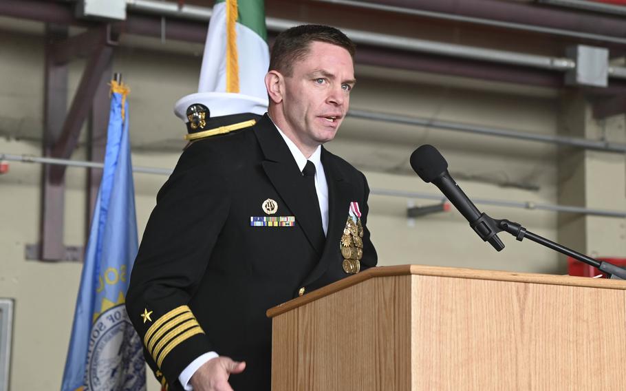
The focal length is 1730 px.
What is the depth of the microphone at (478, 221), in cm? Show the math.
Edge pixels: (416, 149), (502, 250)
Real size across the view: about 23.3 cm
Size in the image = sqrt((502 - 416)^2 + (250 - 149)^2) = 133 px
Distance from the camera = focal length * real size / size in the image = 1730 * 23.3 / 133 = 303.1 cm
